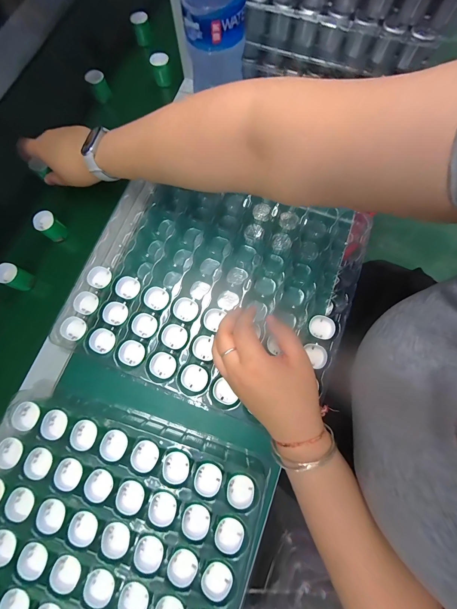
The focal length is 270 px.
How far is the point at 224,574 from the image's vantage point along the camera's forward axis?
0.272 metres

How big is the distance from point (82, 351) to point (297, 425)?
0.826ft

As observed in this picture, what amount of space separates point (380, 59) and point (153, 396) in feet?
1.779

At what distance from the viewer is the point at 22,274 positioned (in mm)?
375

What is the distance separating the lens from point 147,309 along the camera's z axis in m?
0.333

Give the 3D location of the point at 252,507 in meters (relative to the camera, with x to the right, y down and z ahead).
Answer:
(0.025, 0.207, 0.275)

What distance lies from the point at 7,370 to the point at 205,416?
1230 millimetres

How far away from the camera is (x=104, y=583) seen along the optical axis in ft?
0.884

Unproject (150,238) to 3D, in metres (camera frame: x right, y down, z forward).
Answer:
(-0.110, -0.094, 0.383)

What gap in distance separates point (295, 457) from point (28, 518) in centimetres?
28.4

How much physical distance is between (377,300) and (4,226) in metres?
1.338

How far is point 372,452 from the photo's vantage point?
0.787 ft

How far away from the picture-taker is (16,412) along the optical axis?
0.305m

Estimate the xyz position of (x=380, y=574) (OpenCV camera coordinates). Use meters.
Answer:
(0.132, 0.234, 0.233)

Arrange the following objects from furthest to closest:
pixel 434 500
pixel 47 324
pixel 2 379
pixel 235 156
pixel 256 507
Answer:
1. pixel 47 324
2. pixel 2 379
3. pixel 256 507
4. pixel 235 156
5. pixel 434 500

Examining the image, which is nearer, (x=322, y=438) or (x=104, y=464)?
(x=322, y=438)

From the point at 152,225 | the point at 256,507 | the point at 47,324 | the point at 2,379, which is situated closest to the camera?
the point at 256,507

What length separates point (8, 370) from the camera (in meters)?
1.158

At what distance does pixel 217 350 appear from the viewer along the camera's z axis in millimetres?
275

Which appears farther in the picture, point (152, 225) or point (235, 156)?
point (152, 225)

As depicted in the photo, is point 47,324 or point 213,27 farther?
point 47,324

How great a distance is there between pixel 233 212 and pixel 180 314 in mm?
170

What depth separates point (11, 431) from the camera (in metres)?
0.295
